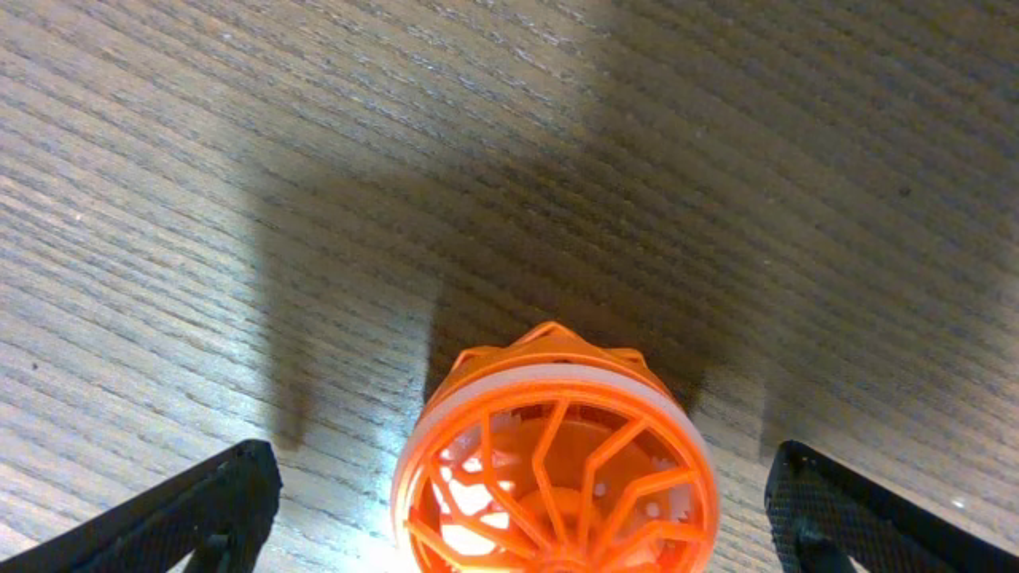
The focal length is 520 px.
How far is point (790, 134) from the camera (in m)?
0.09
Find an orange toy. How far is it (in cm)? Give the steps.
Pixel: (553, 479)
Endpoints: (405, 448), (706, 448)
Size in pixels = 706 − 405 = 301 px
Physical size ≈ 4.5 cm
Distance = focal length × physical size ÷ size in pixels = 520 × 4.5 ÷ 301 = 7.8 cm
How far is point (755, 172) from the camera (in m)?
0.09
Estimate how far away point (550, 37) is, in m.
0.08
